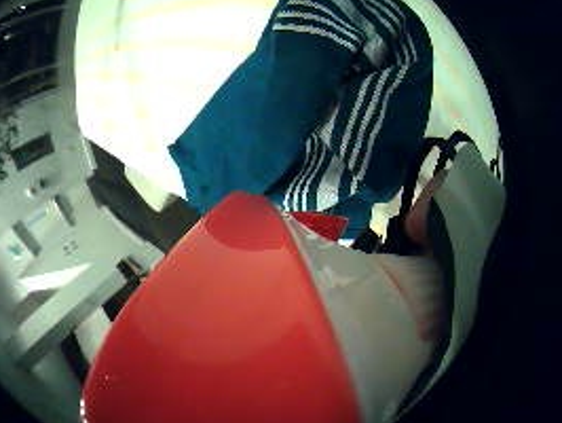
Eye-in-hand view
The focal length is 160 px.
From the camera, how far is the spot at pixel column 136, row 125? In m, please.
0.216 m
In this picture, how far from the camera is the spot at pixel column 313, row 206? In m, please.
0.125 m
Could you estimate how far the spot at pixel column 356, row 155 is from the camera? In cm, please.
9.0 cm
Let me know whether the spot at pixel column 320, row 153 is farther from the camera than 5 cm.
yep
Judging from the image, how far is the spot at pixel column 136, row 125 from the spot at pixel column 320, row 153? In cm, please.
35.5 cm
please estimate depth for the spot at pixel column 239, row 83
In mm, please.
129 mm
